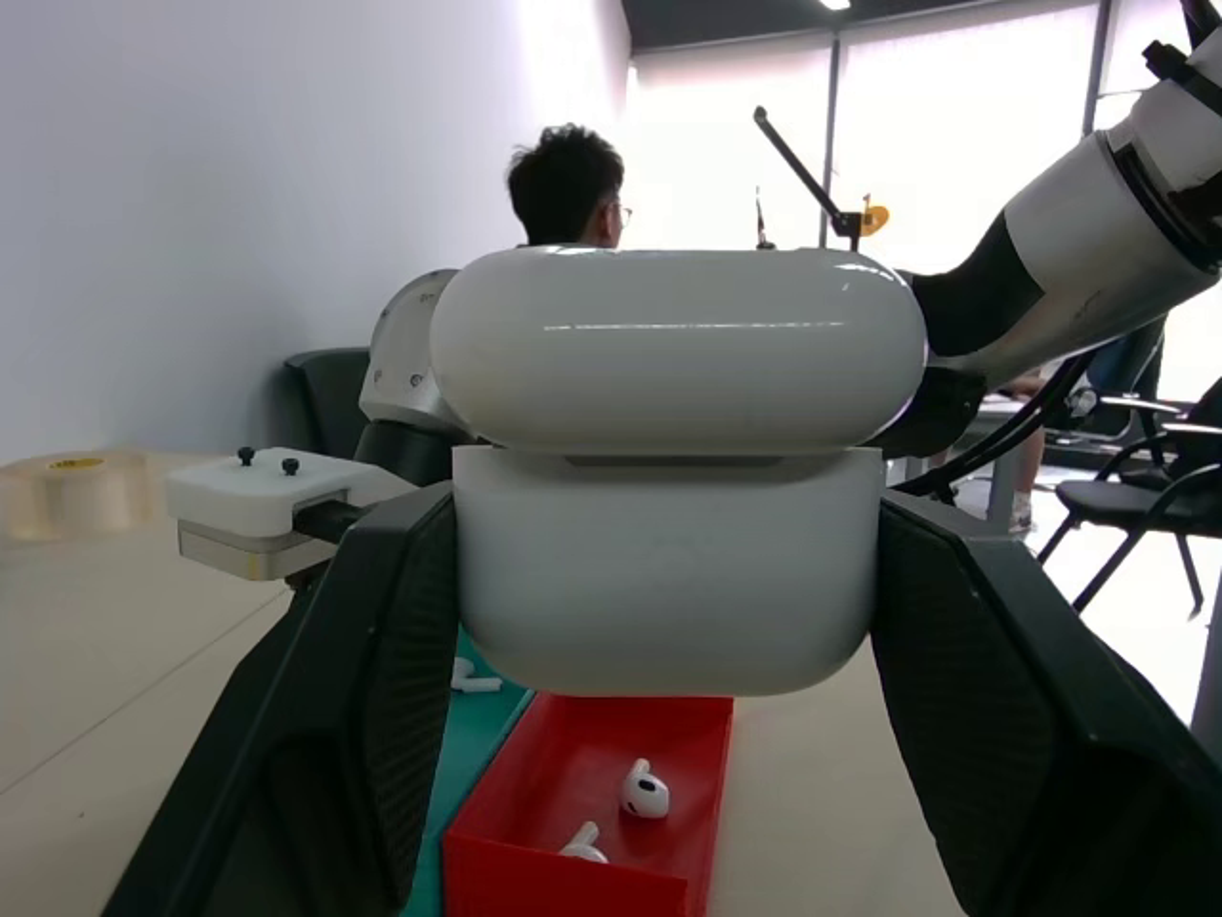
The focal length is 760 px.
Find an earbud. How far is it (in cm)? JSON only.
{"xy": [642, 797], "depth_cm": 28.8}
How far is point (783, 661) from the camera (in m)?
0.087
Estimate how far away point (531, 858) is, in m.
0.225
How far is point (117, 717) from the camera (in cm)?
37.2
